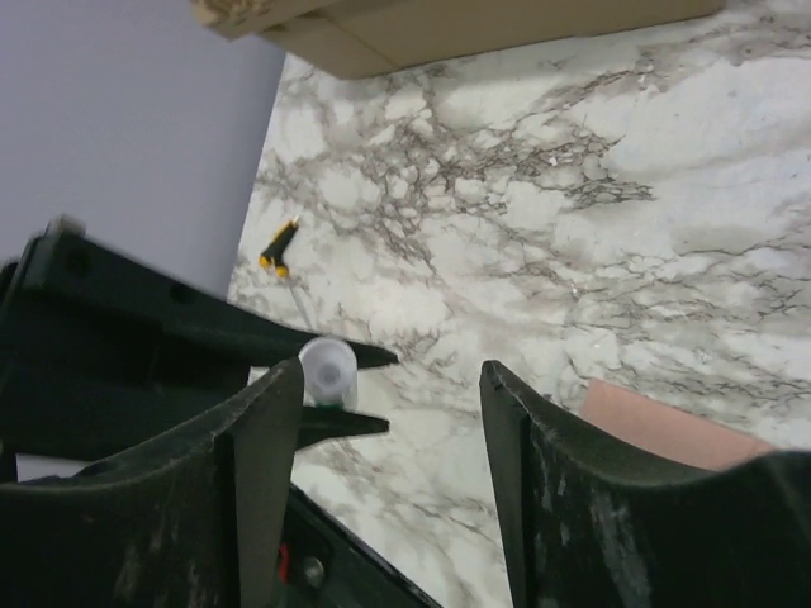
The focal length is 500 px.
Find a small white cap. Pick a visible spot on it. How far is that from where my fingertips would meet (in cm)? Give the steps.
Where the fingertips would meet: at (389, 372), depth ≈ 14.9 cm
Small white cap: at (327, 360), depth ≈ 16.1 cm
Ahead = object depth − fingertip depth = 16.1 − 14.9 = 1.2 cm
Right of the fingertips ≈ -2.1 cm
Down from the fingertips ≈ -0.2 cm
Straight-line distance = √(ahead² + right² + down²) = √(1.2² + (-2.1)² + (-0.2)²) = 2.4 cm
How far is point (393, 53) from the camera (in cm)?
50.5
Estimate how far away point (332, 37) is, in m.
0.481
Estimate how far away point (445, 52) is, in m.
0.485
